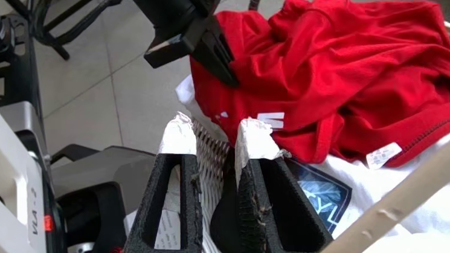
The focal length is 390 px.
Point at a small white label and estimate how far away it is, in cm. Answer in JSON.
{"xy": [379, 154], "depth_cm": 35.0}
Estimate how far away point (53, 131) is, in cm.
129.6
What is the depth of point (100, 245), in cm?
63.7
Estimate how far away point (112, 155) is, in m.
0.723
